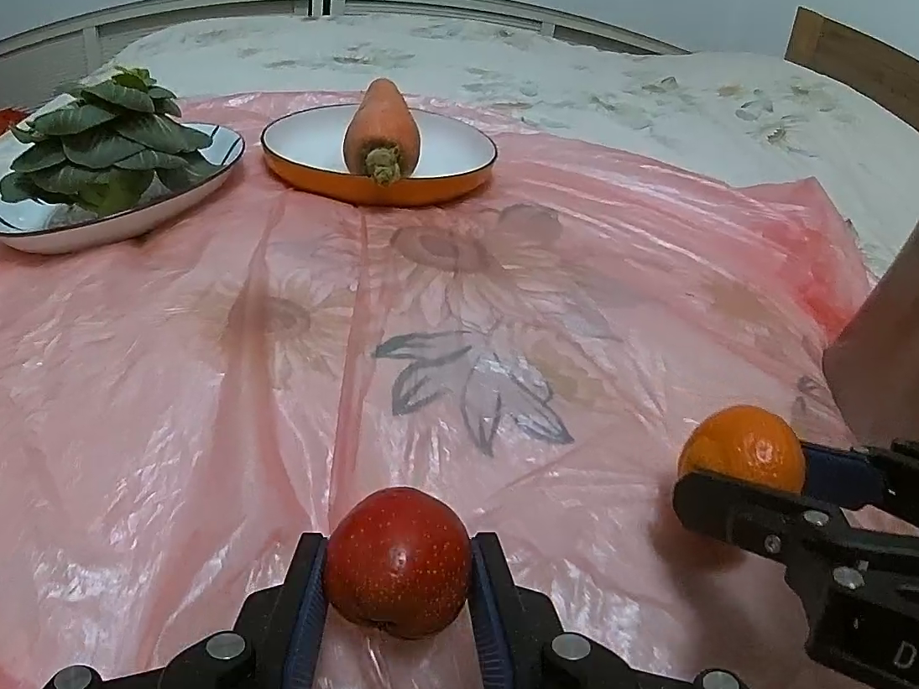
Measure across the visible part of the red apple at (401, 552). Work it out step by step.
Real span ≈ 3.0 cm
Edge pixels: (378, 628), (421, 492)
Apparent span = √((421 - 378)² + (628 - 492)²) = 143 px
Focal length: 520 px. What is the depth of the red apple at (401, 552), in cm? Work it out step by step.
Depth = focal length · real span / apparent span = 520 · 3.0 / 143 = 10.9 cm
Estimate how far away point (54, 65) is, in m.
1.205
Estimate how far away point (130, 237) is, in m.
0.247
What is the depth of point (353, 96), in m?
0.412
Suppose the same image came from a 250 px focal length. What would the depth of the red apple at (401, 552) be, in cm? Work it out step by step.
Depth = focal length · real span / apparent span = 250 · 3.0 / 143 = 5.2 cm
